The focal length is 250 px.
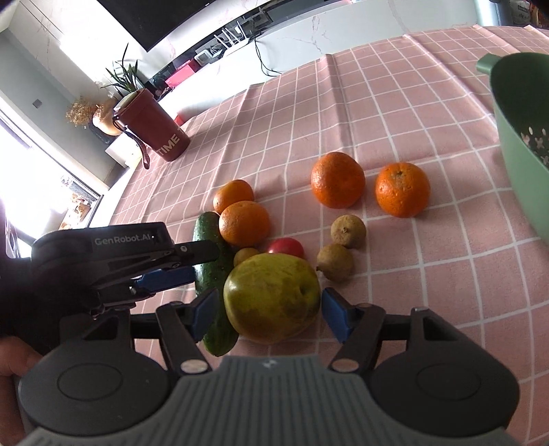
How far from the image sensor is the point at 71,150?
188.1cm

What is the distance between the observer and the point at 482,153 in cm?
16.1

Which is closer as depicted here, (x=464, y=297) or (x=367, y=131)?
(x=464, y=297)

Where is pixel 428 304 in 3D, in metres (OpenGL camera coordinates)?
(0.104, -0.048, -0.141)

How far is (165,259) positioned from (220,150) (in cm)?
28.7

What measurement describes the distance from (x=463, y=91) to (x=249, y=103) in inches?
14.35

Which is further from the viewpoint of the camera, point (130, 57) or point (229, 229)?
point (130, 57)

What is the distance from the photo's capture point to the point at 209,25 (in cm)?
136.0

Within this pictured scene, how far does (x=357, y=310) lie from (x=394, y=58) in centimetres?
40.0

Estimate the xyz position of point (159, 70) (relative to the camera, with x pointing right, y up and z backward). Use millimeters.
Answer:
(-911, 1320, -1666)

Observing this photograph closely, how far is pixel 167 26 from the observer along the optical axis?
125.7cm

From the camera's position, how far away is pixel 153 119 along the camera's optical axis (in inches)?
16.49

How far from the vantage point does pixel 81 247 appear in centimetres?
9.8

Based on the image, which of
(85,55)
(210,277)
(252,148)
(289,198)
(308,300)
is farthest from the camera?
(85,55)

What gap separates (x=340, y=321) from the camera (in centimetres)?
9.7

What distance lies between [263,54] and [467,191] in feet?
5.29

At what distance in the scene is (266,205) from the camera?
267 millimetres

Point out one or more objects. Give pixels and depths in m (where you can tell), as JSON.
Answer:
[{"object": "red tomato", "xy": [285, 247]}, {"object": "cucumber", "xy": [213, 274], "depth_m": 0.207}, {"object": "green colander", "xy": [517, 171]}, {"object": "large yellow-green apple", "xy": [271, 302], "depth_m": 0.143}]
